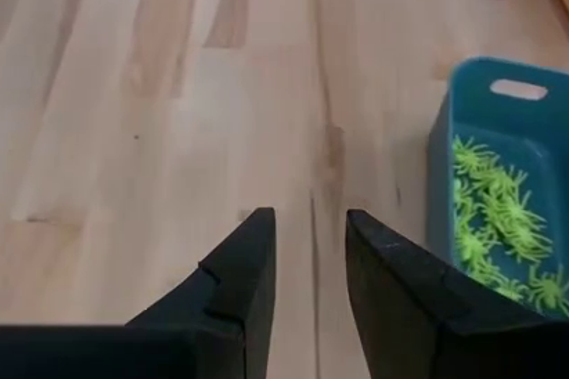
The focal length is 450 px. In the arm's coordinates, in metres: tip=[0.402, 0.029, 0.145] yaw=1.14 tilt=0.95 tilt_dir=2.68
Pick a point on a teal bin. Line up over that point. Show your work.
Teal bin: pixel (528, 119)
Going straight down, the gripper lands at: (283, 355)
Offset right in the image ≈ 0.158 m
Offset up in the image ≈ 0.140 m
Image right, in the arm's axes = (cos(yaw), sin(yaw)) = (cos(1.14), sin(1.14)) = (0.418, 0.909)
Image up, in the arm's axes = (-sin(yaw), cos(yaw)) = (-0.909, 0.418)
Move = offset right × image right + offset up × image up = 0.158 × (0.418, 0.909) + 0.140 × (-0.909, 0.418) = (-0.061, 0.202) m
Target = tip + move = (0.402, 0.029) + (-0.061, 0.202) = (0.341, 0.231) m
Distance to move = √((-0.061)² + 0.202²) = 0.211 m
Lined up before the move (within 0.02 m)? 0.211 ≥ 0.02, so no
